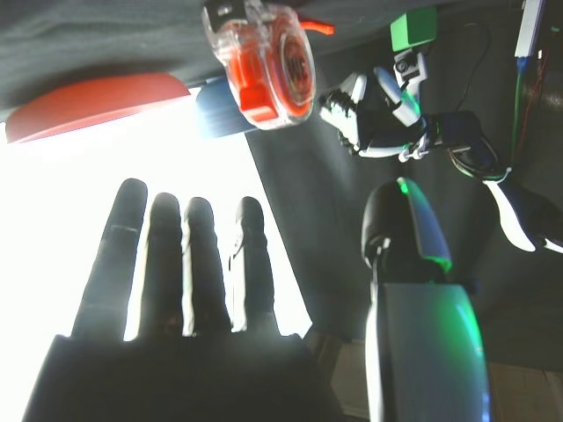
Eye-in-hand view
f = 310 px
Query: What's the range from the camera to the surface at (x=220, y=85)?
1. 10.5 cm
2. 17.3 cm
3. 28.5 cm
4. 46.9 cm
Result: 3. 28.5 cm
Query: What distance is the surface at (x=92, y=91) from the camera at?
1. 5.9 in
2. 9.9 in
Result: 1. 5.9 in
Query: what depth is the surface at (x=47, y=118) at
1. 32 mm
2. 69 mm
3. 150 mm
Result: 3. 150 mm
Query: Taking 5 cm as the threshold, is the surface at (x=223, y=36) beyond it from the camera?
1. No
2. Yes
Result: 2. Yes
